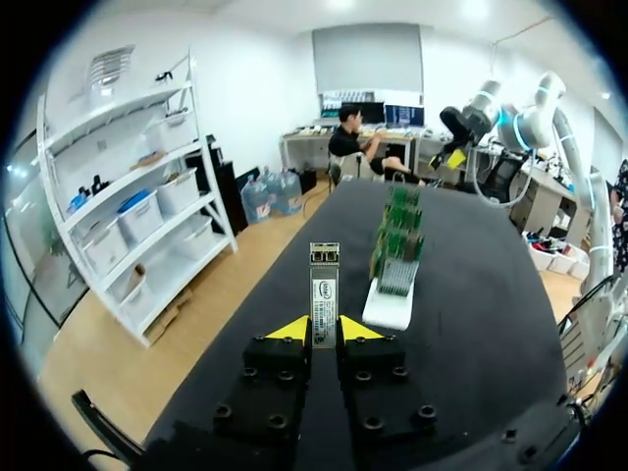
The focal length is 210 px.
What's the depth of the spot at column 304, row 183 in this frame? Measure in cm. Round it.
263

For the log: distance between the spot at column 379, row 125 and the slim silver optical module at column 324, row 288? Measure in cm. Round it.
314

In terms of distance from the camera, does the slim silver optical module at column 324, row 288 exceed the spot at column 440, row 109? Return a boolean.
false

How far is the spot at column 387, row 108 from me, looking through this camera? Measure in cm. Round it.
242

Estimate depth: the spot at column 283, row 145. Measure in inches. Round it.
108

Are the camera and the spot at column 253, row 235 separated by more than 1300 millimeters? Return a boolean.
true

